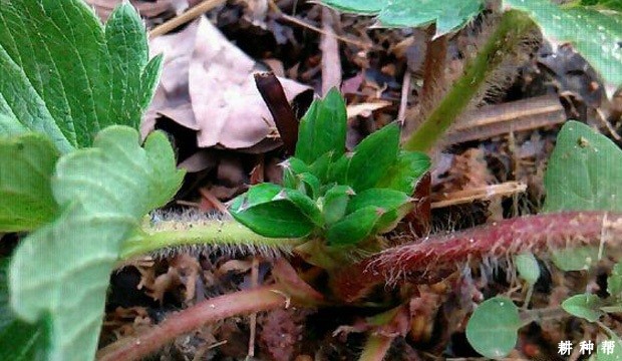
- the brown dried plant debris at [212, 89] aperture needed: 0.8 inches
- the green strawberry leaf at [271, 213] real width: 0.3 inches
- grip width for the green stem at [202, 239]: 0.1 inches
